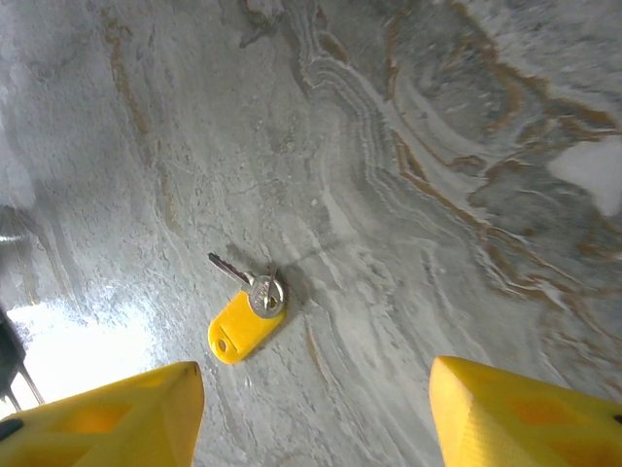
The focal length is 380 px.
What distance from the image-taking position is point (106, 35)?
195 mm

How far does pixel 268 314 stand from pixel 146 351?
0.087 meters

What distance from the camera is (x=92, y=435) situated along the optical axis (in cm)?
6.1

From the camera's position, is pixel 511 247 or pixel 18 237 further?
pixel 18 237

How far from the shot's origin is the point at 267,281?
0.510 feet

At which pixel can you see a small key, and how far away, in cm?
(248,315), 16.3 cm

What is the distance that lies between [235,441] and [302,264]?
9.3 cm

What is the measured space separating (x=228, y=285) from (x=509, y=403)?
0.124 meters

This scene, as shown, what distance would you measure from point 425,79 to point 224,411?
163mm

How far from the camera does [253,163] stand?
158mm

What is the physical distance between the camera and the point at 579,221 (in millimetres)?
108

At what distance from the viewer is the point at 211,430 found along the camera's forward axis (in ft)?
0.596

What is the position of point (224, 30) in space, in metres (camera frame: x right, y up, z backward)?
(-0.037, 0.086, -0.160)

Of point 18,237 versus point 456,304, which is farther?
point 18,237

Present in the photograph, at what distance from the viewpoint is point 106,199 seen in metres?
0.205

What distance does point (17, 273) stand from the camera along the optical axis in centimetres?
25.5

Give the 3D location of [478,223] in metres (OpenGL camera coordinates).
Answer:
(0.053, 0.003, -0.120)

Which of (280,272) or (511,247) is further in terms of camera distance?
(280,272)
